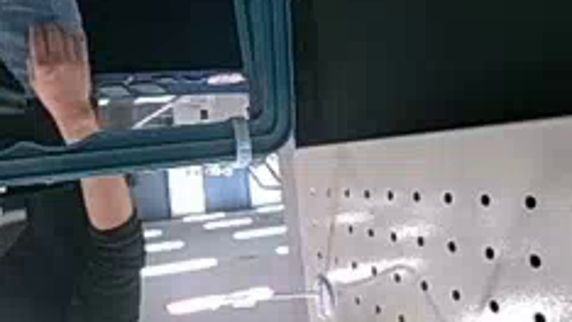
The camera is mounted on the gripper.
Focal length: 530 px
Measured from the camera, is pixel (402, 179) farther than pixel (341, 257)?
nope
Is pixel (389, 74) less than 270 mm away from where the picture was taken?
nope
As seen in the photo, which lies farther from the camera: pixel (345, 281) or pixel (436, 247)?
pixel (345, 281)
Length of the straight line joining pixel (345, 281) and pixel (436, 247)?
122 mm
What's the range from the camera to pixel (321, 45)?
483 mm
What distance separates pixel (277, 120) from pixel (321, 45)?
333 mm
